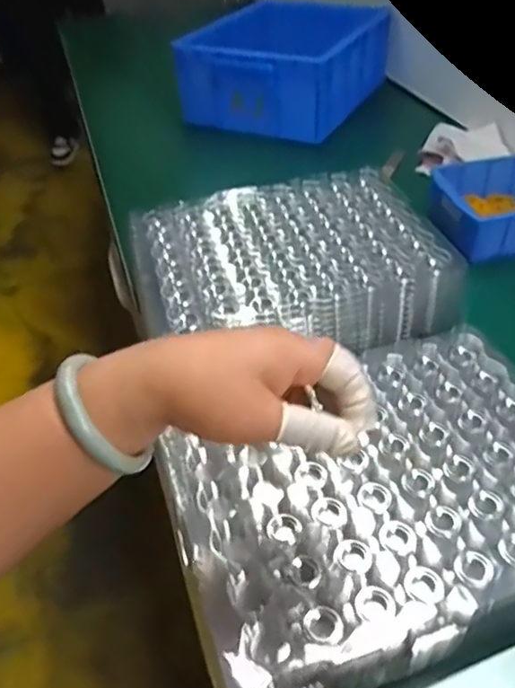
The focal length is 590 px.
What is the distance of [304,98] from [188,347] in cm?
78.5

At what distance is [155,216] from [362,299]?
251 millimetres

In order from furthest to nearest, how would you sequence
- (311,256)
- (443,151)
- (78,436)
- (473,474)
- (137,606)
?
(137,606) → (443,151) → (311,256) → (473,474) → (78,436)

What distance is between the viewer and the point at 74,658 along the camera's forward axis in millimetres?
1201

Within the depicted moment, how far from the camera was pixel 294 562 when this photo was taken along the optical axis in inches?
14.15

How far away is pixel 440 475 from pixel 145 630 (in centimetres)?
103.9

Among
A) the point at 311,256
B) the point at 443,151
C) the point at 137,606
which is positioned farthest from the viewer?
the point at 137,606

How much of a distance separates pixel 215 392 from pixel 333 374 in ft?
0.20

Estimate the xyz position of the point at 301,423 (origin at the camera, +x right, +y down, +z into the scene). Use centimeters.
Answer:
(2.1, 3.8, 28.0)

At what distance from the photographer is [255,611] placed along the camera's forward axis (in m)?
0.34

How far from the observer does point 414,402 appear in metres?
0.45

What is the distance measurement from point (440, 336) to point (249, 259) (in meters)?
0.20

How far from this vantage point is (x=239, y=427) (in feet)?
0.89

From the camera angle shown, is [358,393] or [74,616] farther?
[74,616]

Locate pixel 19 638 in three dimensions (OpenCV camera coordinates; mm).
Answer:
(-504, 622, 1230)

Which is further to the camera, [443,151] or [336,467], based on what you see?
[443,151]

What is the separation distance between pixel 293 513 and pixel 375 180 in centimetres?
41.8

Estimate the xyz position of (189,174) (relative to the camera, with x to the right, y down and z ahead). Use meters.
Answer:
(-0.140, -0.349, 1.224)

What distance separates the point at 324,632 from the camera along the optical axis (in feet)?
1.08

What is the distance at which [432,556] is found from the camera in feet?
1.17

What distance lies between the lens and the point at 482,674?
24.0cm

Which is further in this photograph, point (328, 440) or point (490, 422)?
point (490, 422)

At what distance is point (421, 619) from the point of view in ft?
1.07
